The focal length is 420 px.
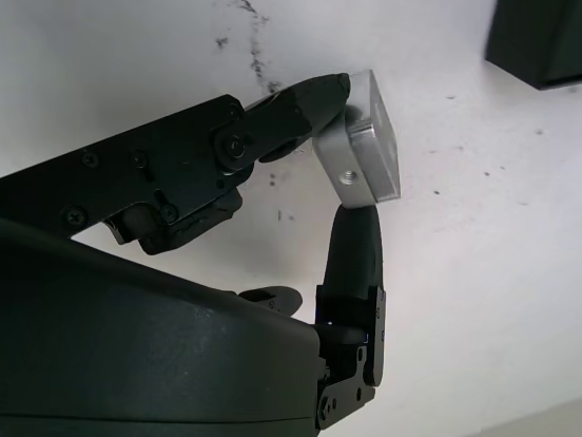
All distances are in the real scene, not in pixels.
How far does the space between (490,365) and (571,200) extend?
0.232 m

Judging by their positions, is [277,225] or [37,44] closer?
[37,44]

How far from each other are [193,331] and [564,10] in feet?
0.554

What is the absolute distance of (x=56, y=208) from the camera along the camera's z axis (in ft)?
0.239

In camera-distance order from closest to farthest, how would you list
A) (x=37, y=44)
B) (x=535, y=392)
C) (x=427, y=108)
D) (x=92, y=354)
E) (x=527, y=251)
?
1. (x=92, y=354)
2. (x=37, y=44)
3. (x=427, y=108)
4. (x=527, y=251)
5. (x=535, y=392)

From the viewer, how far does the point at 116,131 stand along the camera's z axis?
0.181 metres

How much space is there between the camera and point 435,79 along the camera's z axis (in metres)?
0.200

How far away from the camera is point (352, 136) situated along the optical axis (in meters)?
0.134

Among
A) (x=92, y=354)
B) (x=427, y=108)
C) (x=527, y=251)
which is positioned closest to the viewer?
(x=92, y=354)

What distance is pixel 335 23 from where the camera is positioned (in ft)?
0.566

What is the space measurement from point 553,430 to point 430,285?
1.710 feet

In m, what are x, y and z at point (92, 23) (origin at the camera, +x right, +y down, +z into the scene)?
(-0.074, -0.072, 0.152)

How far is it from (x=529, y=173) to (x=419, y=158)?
0.281 feet

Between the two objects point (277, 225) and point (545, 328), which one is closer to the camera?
point (277, 225)

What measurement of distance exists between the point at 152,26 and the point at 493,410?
1.965 feet

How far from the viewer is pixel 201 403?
68mm

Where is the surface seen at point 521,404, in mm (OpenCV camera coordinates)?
(311, 252, 555)

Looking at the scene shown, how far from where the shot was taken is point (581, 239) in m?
0.332

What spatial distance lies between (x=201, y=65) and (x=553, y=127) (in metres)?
0.201

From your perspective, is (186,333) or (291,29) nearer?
(186,333)

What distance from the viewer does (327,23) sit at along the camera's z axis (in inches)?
6.76

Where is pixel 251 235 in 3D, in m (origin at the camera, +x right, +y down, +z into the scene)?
(-0.023, 0.010, 0.237)

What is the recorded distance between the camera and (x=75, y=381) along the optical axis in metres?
0.053
